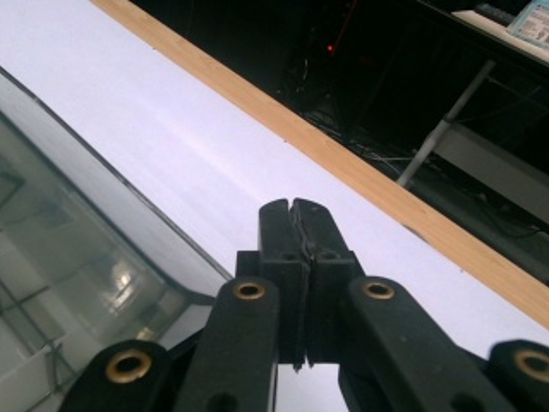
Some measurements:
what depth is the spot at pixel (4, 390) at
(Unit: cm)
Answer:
12.5 centimetres or so.
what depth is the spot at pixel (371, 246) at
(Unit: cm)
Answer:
30.9 centimetres or so.
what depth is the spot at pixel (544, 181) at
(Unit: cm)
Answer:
141.4 centimetres or so.
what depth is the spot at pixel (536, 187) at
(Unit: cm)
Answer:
142.8 centimetres or so.
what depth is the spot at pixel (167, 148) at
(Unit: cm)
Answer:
30.8 centimetres or so.
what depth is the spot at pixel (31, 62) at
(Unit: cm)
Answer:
32.8 centimetres or so.
